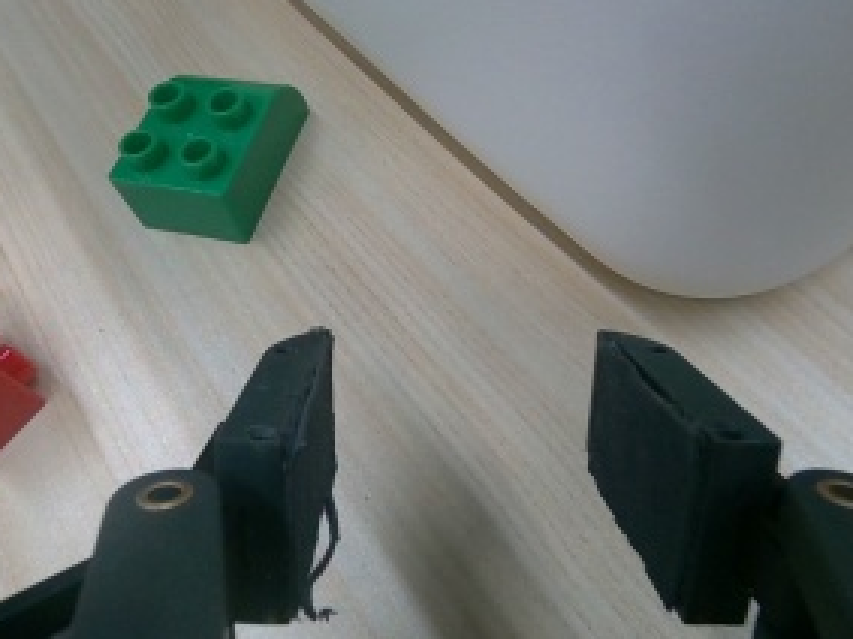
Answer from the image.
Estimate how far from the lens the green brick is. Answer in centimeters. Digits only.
15.5
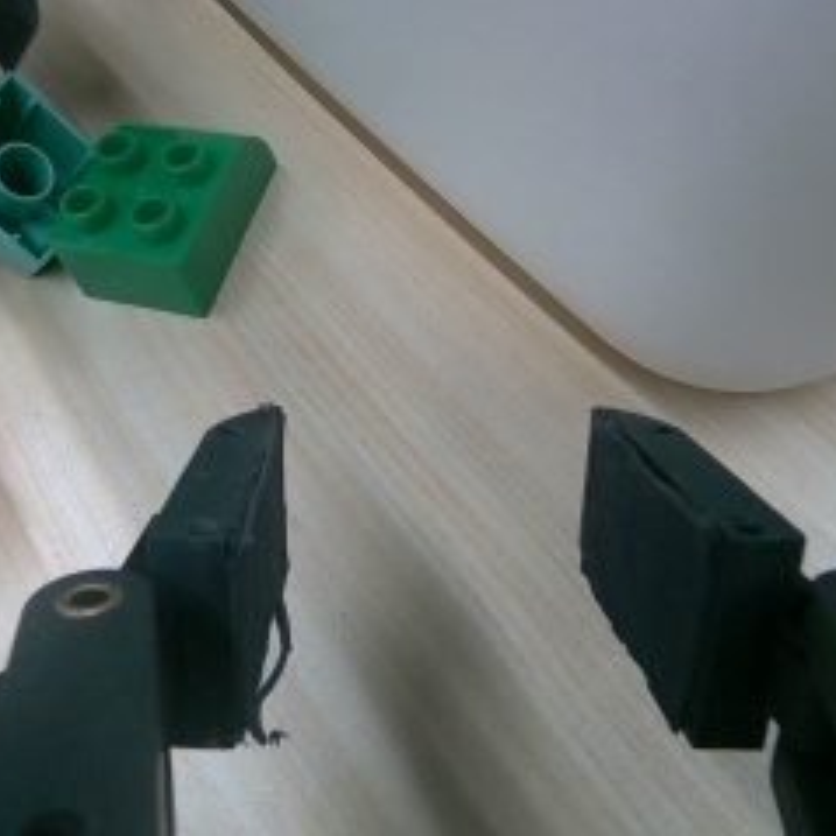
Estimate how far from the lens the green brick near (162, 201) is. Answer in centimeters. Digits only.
15.4
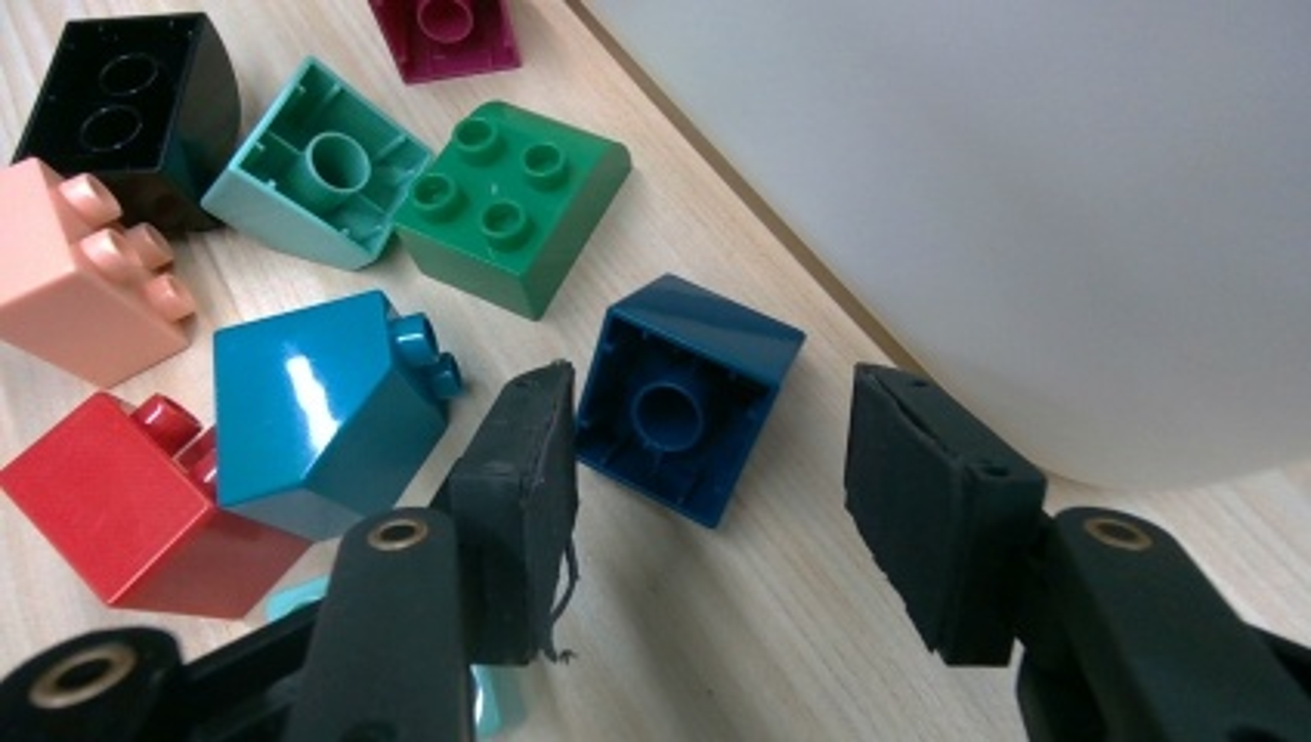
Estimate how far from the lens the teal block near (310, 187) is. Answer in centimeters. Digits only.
14.1
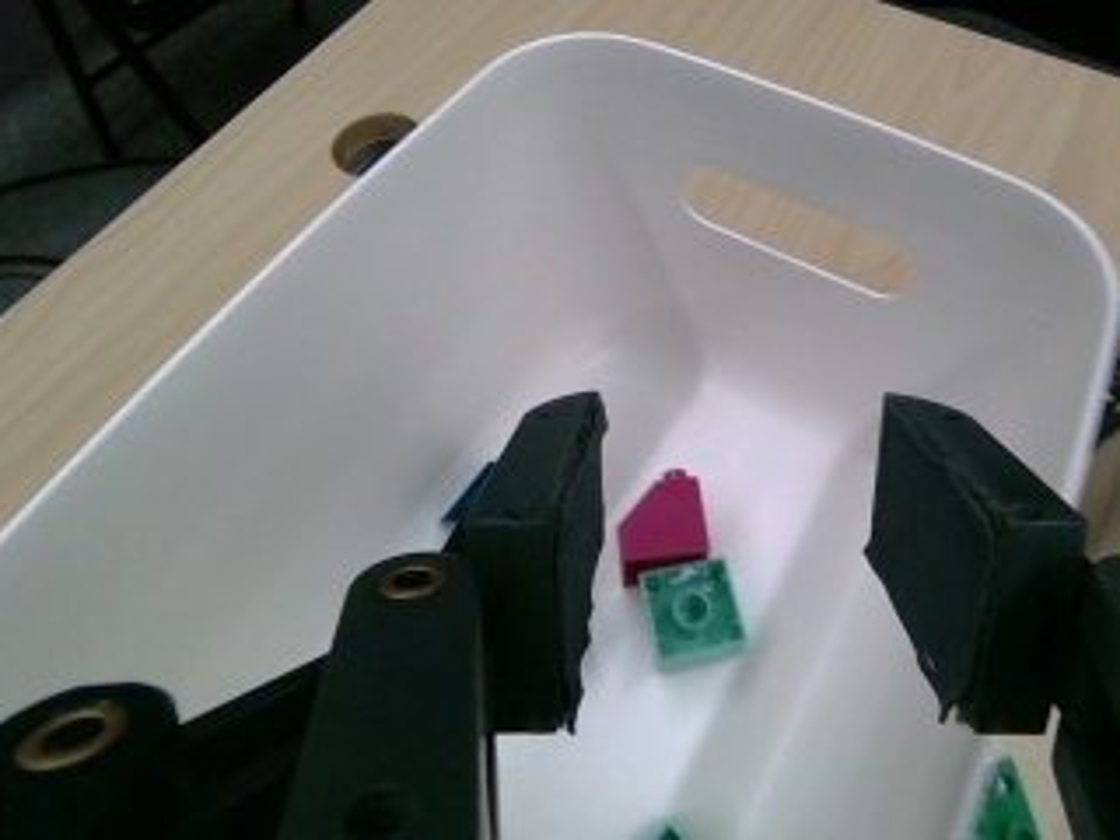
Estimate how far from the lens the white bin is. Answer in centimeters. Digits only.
27.0
